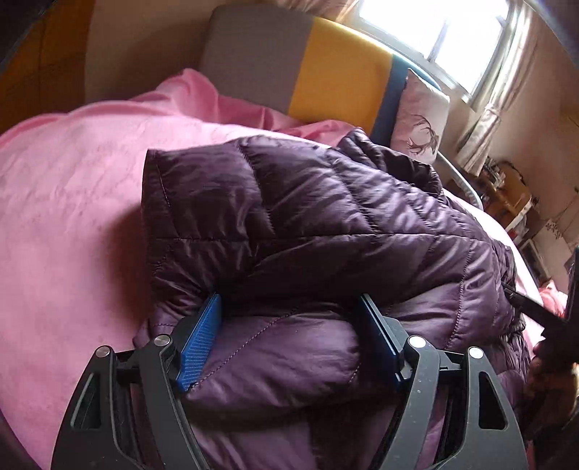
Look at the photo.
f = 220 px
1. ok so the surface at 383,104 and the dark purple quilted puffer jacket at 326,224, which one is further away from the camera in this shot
The surface at 383,104.
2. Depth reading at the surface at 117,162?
About 15.9 cm.
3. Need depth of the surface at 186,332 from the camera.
About 7.8 cm.
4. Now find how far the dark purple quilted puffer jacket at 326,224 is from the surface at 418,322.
About 7.5 cm.
